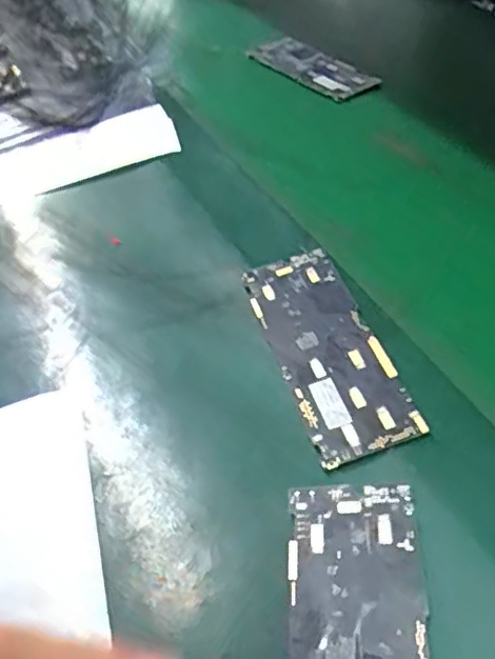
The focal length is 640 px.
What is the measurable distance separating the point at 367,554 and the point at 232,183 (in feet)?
0.83

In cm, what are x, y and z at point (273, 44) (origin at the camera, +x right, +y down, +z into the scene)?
(2.2, -23.0, 53.1)

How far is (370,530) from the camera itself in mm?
220

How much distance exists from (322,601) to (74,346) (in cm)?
18.2

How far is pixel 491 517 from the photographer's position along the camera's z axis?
0.704ft

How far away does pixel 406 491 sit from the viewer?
8.92 inches

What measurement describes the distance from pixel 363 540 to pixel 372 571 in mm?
11

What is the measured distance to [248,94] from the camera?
0.51 metres

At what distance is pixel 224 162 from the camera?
1.376ft

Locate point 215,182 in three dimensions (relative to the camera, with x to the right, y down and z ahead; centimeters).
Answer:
(-1.9, -9.0, 40.2)

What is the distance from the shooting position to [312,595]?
207 millimetres

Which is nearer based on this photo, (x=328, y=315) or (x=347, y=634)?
(x=347, y=634)

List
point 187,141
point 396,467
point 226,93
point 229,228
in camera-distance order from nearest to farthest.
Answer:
point 396,467 < point 229,228 < point 187,141 < point 226,93

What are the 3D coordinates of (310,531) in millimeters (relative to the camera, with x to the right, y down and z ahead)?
(22, 72, 223)

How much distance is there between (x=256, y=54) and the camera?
532 millimetres

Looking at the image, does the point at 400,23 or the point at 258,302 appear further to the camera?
the point at 400,23

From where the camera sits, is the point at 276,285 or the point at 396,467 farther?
the point at 276,285

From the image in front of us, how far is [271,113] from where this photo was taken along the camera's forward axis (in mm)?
489

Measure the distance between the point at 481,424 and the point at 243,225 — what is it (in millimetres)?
179

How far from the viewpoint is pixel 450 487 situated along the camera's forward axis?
8.89 inches

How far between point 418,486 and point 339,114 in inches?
12.72

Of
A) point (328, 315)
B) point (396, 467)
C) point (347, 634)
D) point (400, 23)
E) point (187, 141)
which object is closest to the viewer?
point (347, 634)

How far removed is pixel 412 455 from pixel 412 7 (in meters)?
0.57
